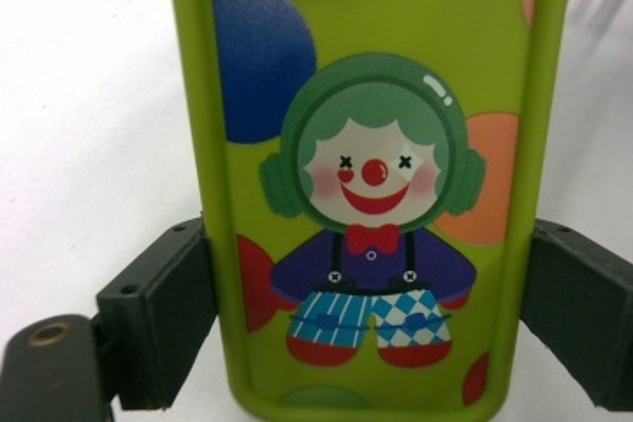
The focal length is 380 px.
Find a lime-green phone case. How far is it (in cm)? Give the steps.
Pixel: (368, 101)
Edge pixels: (204, 211), (533, 211)
Size in the image = 533 - 204 = 329 px
Actual size ≈ 6.9 cm
Distance from the camera = focal length * actual size / size in the image = 380 * 6.9 / 329 = 8.0 cm
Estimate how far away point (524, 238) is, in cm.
8.1
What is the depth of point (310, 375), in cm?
9.1
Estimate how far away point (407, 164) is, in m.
0.077
